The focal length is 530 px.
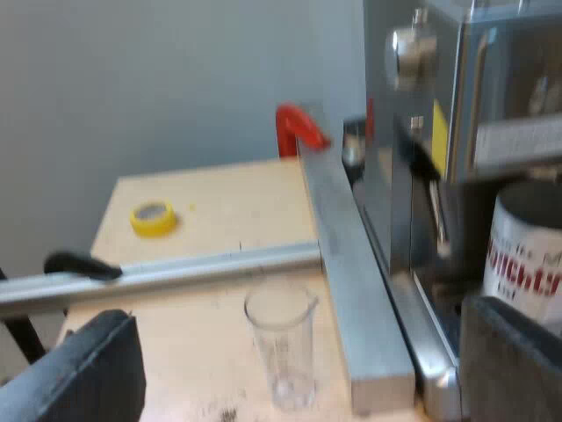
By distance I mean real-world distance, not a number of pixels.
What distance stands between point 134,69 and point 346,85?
1.364ft

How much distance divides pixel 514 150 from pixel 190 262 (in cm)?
38.6

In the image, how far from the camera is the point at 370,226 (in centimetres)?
57.5

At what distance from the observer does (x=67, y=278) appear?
24.02 inches

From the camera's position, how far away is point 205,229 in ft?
2.290

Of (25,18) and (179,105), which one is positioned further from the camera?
(179,105)

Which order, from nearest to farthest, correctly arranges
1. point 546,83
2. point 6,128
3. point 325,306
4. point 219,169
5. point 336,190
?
point 546,83 → point 325,306 → point 336,190 → point 219,169 → point 6,128

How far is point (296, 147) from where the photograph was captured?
82.3 centimetres

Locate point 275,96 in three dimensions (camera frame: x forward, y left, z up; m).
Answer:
(1.082, 0.026, 0.260)

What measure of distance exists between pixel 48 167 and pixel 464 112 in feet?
3.363

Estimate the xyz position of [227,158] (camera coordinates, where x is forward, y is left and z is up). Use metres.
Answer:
(1.150, 0.130, 0.142)

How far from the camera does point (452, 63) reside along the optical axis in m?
0.286

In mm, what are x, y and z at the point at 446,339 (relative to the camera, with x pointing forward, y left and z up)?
(436, -129, -94)

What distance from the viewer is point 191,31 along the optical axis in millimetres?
993

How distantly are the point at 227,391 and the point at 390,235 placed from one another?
206 millimetres

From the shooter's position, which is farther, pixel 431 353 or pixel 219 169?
pixel 219 169

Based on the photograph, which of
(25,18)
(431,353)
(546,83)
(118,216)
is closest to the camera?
(546,83)

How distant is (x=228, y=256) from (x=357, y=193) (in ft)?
0.556

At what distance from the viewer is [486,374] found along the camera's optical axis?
4.19 inches

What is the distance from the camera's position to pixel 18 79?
101.0 centimetres

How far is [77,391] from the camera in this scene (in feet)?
0.287

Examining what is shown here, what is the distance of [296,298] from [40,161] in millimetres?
878
